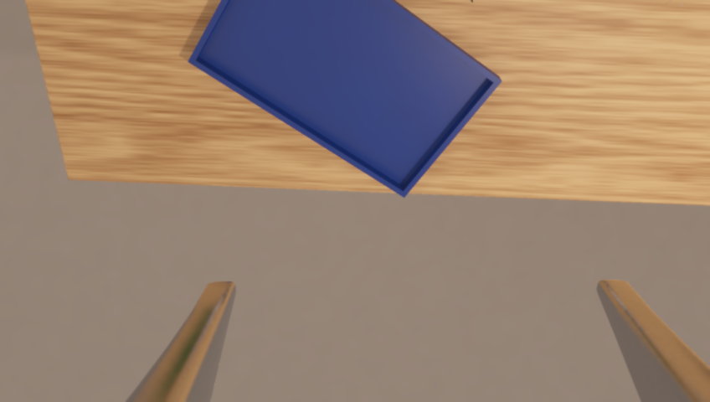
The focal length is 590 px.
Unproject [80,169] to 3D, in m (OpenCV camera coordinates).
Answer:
(-0.265, -0.030, 0.567)

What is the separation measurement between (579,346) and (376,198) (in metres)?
0.737

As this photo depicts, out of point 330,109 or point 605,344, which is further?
point 605,344

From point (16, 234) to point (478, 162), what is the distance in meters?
1.384

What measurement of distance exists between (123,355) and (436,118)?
1.493 m

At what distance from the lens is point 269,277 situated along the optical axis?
1.551 m

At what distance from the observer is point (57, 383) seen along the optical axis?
177.4 cm

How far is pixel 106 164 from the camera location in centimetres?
56.3

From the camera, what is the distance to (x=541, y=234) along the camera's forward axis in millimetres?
1458

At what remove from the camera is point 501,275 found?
1.522 metres

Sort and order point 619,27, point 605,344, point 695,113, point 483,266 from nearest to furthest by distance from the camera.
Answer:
1. point 619,27
2. point 695,113
3. point 483,266
4. point 605,344

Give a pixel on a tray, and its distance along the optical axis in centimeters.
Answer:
(349, 78), 51.0 centimeters

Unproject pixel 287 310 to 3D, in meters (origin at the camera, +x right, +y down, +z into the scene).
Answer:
(-0.184, 0.299, 1.604)

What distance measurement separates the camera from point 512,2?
1.567 ft

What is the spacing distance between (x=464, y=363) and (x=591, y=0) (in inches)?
53.59

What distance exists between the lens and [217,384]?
175.4 cm

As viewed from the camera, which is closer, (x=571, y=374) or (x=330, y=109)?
(x=330, y=109)

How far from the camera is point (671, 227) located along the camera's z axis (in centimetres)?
143.4
